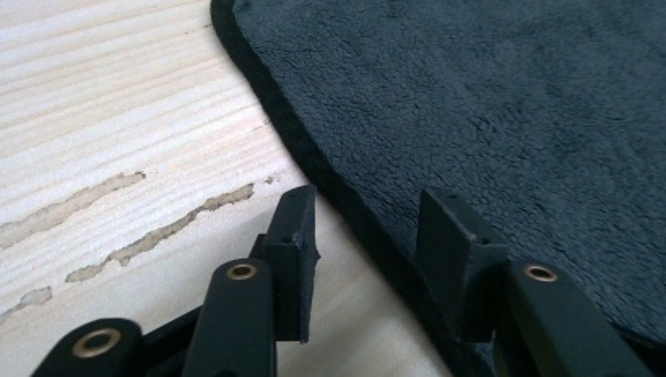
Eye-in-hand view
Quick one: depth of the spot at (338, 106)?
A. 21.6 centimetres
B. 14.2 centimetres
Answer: B. 14.2 centimetres
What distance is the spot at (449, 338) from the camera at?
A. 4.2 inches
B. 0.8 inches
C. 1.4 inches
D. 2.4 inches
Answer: A. 4.2 inches
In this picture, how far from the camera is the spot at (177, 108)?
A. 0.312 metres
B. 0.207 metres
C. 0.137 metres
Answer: C. 0.137 metres
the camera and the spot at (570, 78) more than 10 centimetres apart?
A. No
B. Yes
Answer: B. Yes
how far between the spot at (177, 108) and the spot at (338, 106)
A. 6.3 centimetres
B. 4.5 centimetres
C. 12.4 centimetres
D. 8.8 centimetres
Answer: A. 6.3 centimetres
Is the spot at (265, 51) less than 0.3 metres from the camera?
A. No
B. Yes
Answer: B. Yes
